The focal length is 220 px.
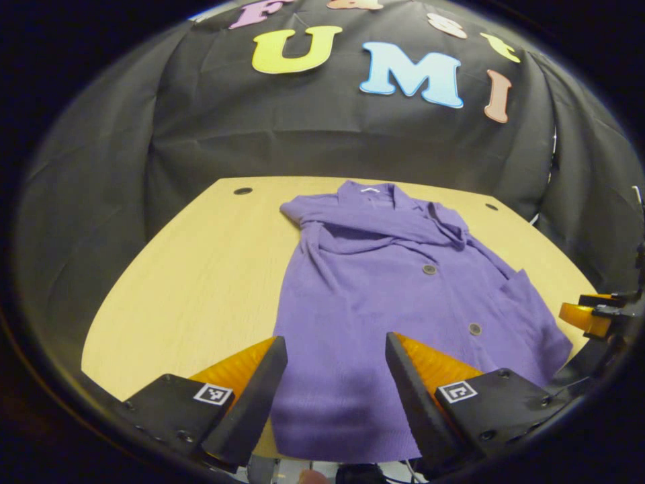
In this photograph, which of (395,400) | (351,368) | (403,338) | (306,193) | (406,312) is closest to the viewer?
(403,338)

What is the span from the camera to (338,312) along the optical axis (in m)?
0.25

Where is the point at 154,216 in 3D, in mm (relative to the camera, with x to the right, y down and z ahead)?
(-893, -161, 877)

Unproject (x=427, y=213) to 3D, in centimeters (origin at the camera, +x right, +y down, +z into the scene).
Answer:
(24.1, -7.6, 44.9)

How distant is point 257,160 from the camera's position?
2.508ft

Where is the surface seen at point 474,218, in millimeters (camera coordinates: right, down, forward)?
(454, -83, 525)

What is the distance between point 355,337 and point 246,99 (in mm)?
908

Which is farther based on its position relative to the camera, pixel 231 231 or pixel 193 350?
pixel 231 231

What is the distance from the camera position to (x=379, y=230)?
37.6 centimetres

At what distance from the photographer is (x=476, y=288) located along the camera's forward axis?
0.28 m

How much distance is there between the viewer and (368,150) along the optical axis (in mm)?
706

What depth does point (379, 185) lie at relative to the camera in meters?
0.62

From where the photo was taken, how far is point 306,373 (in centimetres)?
18.3

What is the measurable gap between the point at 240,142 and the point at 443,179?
2.716 feet

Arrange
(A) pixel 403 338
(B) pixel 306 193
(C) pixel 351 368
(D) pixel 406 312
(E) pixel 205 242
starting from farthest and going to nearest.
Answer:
1. (B) pixel 306 193
2. (E) pixel 205 242
3. (D) pixel 406 312
4. (C) pixel 351 368
5. (A) pixel 403 338

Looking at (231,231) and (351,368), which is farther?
(231,231)

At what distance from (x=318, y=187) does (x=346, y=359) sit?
0.57m

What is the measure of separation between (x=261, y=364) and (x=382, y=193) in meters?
0.59

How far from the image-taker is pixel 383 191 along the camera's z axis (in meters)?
0.61

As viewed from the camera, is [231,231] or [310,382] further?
[231,231]

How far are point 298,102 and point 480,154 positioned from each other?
76.2 cm

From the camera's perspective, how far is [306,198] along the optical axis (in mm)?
534

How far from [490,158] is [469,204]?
0.32 m
